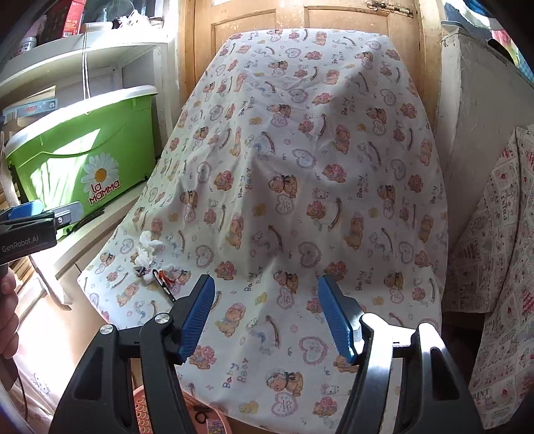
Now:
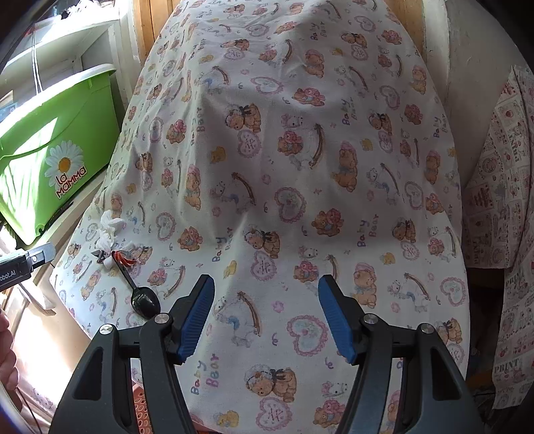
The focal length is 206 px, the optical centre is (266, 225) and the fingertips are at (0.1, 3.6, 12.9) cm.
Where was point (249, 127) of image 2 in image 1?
[287, 193]
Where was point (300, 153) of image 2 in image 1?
[322, 218]
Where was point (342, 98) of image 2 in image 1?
[359, 174]
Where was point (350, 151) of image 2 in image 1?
[359, 219]
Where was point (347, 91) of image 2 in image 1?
[364, 167]
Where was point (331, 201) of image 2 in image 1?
[340, 255]
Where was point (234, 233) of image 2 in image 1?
[263, 271]
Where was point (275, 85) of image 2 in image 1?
[310, 159]
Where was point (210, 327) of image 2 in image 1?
[243, 338]
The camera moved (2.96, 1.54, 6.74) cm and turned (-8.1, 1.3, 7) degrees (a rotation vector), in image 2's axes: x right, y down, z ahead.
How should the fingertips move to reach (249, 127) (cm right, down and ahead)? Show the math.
In image 1: (287, 193)
Lens distortion: too large to triangulate
Depth: about 18.4 cm
Right of the camera: about -1.7 cm
Down from the camera: about -9.5 cm
From the fingertips = (right, down, depth) - fingertips = (-1.7, -9.5, 18.4) - (0.1, 3.6, 12.9) = (-1.8, -13.1, 5.5) cm
Would the fingertips close on that exact spot? no
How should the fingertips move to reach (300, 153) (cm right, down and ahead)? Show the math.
In image 1: (322, 218)
Lens distortion: too large to triangulate
Depth: about 18.3 cm
Right of the camera: about 3.2 cm
Down from the camera: about -6.7 cm
From the fingertips = (right, down, depth) - fingertips = (3.2, -6.7, 18.3) - (0.1, 3.6, 12.9) = (3.1, -10.3, 5.4) cm
Would the fingertips close on that exact spot? no
